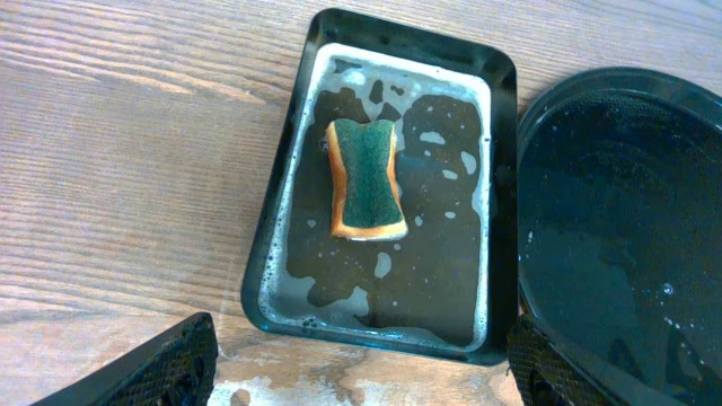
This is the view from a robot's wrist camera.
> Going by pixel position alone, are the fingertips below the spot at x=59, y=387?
No
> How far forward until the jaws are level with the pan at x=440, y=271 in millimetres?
Approximately 165 mm
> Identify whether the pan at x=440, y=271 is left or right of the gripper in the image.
Right
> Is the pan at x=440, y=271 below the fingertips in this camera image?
No
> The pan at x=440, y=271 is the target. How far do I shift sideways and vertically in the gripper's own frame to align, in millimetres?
Right 60 mm, then down 102 mm
